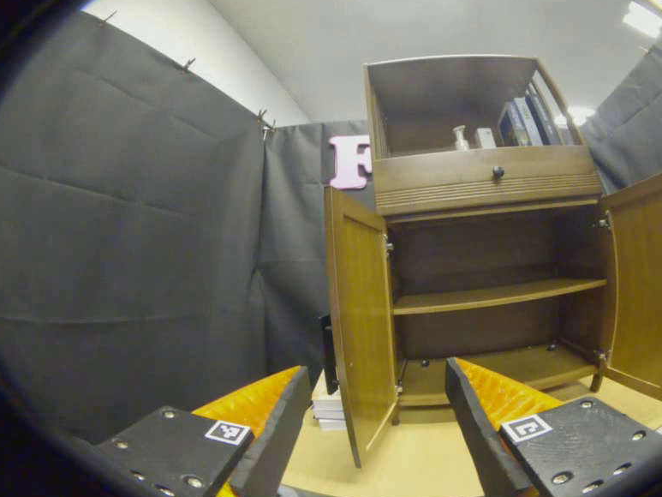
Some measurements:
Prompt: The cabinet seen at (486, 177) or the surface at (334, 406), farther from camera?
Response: The surface at (334, 406) is deeper.

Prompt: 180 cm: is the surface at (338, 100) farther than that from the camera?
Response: Yes.

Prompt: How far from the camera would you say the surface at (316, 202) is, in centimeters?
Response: That's 138.4 cm.

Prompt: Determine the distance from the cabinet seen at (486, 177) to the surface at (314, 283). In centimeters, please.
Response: Approximately 94.0 cm.

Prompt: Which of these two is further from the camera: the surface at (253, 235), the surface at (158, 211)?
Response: The surface at (253, 235), by depth.

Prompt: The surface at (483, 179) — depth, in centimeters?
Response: Depth: 57.0 cm.

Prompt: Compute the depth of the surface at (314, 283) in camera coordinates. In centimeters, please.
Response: It's roughly 129.5 cm from the lens.

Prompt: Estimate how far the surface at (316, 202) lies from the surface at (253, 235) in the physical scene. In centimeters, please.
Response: About 37.1 cm.

